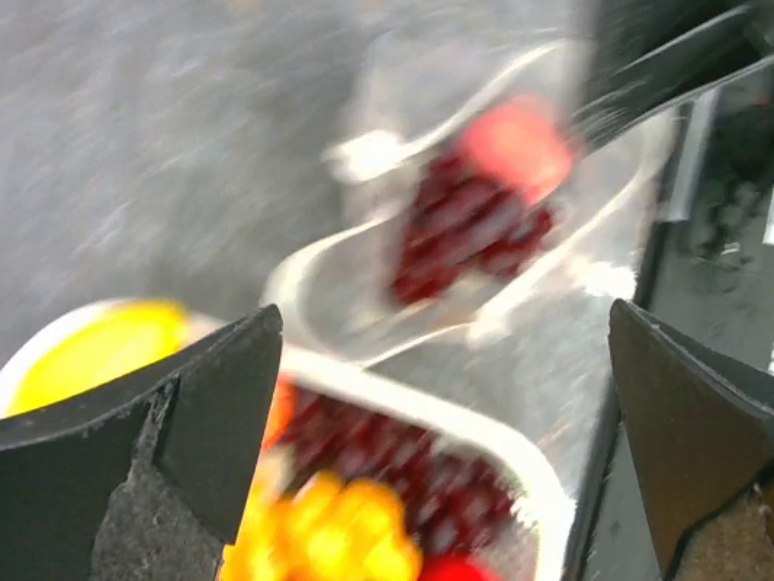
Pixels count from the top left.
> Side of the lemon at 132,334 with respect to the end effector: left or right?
Left, that's it.
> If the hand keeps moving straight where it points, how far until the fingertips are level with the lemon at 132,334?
8 centimetres along the approach axis.
